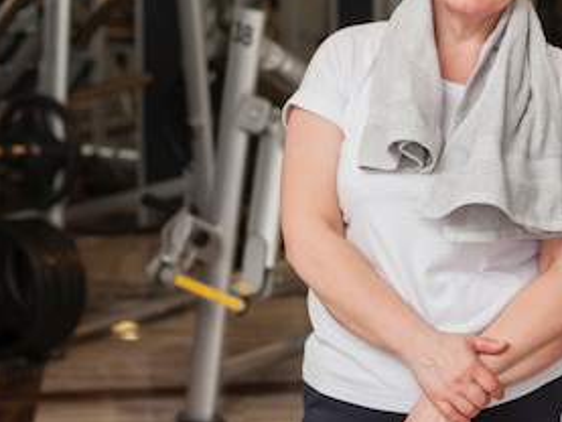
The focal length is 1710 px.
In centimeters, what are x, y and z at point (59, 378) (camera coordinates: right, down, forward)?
(-58, 44, 462)

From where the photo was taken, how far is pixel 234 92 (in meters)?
4.04

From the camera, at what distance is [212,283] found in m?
4.04

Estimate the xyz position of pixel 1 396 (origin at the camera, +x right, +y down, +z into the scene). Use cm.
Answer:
(-71, 47, 447)

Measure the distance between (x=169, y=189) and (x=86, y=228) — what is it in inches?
17.8

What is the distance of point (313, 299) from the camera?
6.41 feet

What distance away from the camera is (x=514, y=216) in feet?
5.77

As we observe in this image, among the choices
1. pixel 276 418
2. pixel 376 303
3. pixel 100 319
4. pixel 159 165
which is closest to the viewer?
pixel 376 303

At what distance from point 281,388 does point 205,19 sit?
7.27 ft

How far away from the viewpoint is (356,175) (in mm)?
1841

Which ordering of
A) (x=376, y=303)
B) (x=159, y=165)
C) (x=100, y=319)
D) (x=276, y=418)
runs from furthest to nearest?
1. (x=159, y=165)
2. (x=100, y=319)
3. (x=276, y=418)
4. (x=376, y=303)

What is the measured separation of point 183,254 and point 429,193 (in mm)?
2179

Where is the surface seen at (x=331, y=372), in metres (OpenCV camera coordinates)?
(0.06, 0.18, 1.89)

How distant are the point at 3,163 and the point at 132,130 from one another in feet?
8.08

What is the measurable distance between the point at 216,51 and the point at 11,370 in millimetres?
2029

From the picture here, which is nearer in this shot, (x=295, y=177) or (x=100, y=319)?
(x=295, y=177)

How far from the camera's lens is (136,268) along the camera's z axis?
596 cm

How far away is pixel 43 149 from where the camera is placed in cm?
483

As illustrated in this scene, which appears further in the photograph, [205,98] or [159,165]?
[159,165]

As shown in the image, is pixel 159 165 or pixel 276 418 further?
pixel 159 165

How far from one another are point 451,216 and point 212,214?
244cm

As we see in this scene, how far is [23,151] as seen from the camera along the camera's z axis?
4.84m

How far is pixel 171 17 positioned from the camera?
21.5ft
